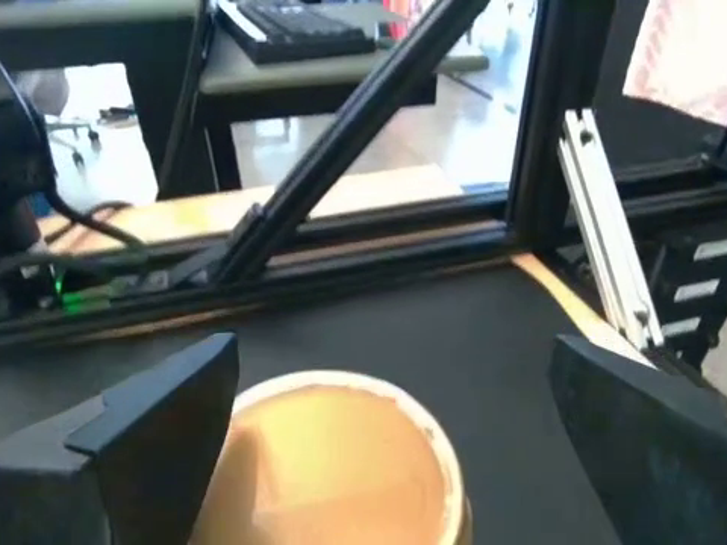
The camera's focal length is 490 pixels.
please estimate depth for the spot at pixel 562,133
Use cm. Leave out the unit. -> 32.3
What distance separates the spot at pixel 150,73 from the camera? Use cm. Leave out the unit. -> 52.7
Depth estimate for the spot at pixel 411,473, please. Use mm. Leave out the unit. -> 101
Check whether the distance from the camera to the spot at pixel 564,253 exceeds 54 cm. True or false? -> false
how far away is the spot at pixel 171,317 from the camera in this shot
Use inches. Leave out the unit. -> 12.1
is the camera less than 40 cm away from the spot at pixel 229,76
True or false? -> false
